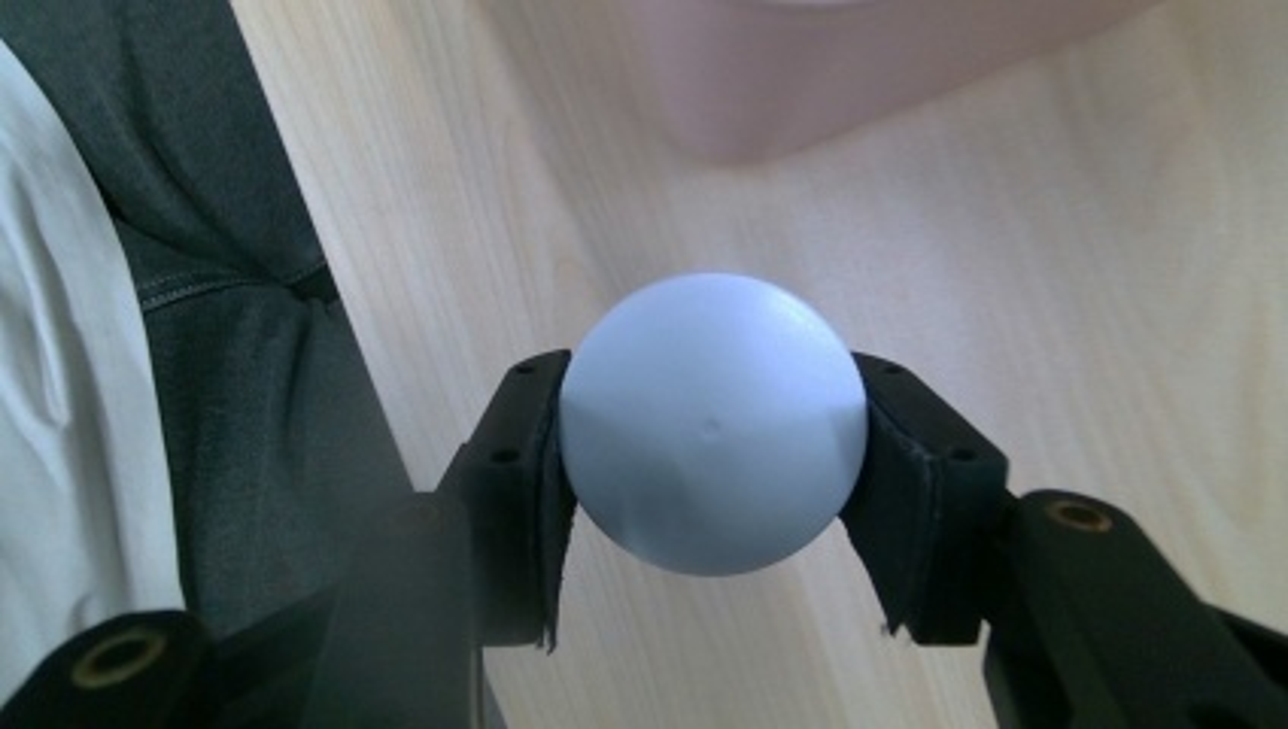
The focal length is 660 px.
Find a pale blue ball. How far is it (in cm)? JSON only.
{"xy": [709, 444], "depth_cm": 8.3}
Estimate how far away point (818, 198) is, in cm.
19.5
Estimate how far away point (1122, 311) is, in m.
0.19
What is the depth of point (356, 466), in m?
0.28
